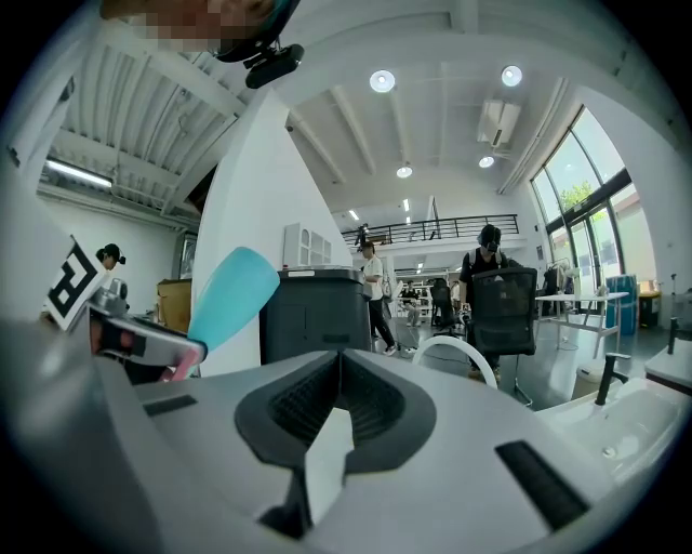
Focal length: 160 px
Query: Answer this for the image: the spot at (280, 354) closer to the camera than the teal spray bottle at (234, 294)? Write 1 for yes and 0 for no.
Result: 0
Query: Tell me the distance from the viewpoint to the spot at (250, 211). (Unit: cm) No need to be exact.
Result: 72 cm.
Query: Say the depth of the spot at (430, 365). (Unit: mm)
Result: 1700 mm.
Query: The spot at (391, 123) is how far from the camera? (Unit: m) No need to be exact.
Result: 3.68 m.
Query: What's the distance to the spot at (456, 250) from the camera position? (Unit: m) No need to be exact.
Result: 4.92 m.
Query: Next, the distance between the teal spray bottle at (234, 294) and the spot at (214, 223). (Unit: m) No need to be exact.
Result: 0.69 m.
